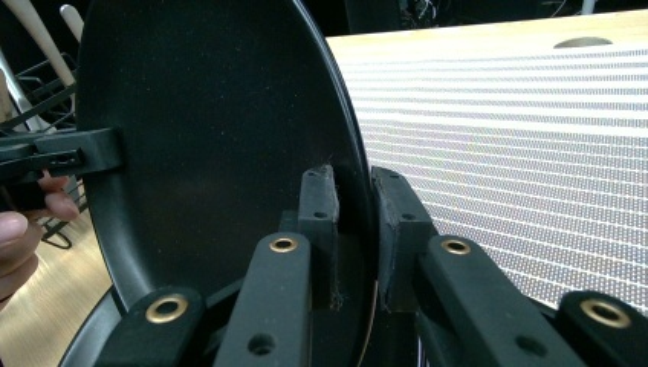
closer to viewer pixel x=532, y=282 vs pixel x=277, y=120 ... pixel x=277, y=120
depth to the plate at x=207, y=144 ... 0.17 m
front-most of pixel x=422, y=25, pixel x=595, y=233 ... pixel x=595, y=233
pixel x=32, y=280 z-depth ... 0.33 m
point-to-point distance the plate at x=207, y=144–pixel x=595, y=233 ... 0.23 m
